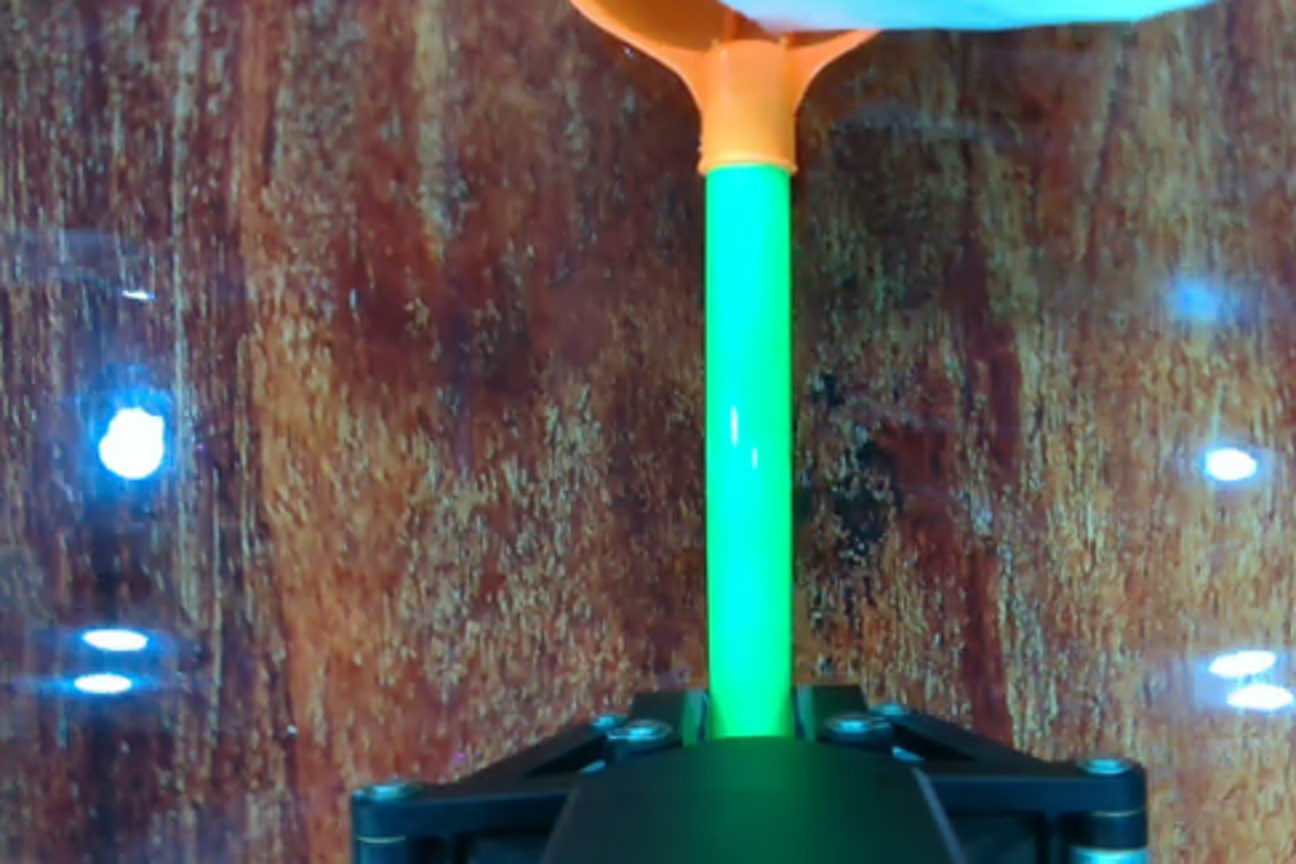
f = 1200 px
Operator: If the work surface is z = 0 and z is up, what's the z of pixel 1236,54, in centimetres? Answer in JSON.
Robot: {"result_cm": 0.0}
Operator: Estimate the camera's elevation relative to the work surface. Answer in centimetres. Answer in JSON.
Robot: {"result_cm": 30.2}
